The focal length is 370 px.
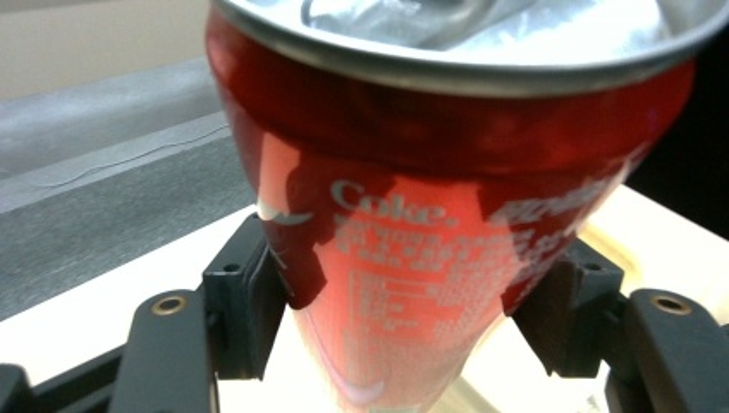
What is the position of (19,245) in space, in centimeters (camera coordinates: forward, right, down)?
(115.1, -107.2, 11.9)

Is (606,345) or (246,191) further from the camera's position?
(246,191)

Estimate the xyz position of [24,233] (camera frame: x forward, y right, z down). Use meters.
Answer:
(1.184, -1.086, 0.084)

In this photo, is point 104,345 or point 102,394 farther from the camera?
point 104,345

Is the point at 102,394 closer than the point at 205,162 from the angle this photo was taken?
Yes

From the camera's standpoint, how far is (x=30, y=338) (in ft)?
1.05

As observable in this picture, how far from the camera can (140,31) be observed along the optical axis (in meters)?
1.29

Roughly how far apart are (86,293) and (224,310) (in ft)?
1.22

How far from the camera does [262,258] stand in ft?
0.27

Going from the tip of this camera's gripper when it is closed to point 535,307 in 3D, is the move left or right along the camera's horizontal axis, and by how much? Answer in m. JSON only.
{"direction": "right", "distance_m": 0.030}

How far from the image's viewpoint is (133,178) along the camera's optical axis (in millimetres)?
1394

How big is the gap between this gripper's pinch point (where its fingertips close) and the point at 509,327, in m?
0.29

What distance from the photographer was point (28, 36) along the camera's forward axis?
45.50 inches

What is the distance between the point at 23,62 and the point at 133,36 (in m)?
0.33

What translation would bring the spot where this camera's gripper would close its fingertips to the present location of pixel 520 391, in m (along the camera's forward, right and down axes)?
(0.195, 0.120, 0.146)

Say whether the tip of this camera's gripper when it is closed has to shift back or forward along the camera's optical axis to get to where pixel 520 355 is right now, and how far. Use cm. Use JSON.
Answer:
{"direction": "forward", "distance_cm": 21.6}

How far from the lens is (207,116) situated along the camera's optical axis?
1705mm

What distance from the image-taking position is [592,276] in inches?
2.79

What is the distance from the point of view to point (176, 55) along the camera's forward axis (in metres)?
1.40

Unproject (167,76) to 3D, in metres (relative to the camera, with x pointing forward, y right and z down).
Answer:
(1.944, -1.032, -0.683)

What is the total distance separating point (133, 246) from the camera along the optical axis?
3.843 feet

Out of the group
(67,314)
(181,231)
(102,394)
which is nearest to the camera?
(102,394)

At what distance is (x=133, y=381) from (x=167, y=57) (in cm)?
162.0

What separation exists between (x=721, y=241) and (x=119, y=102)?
2.12m

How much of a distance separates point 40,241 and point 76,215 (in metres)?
0.12

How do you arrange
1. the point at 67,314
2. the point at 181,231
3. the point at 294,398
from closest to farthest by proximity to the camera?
the point at 294,398, the point at 67,314, the point at 181,231

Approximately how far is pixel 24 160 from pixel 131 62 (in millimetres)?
586
